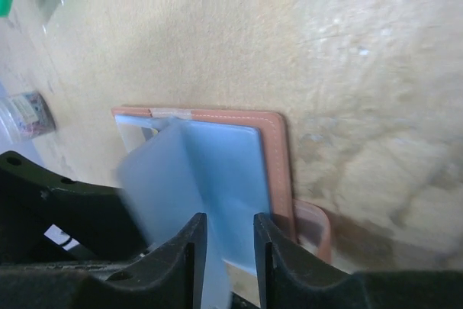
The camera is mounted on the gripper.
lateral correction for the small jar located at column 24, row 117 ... Left.
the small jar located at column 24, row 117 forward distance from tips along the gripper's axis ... 22.2 cm.
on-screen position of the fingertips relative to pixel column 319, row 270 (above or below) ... Above.
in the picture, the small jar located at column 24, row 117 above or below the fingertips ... Above.
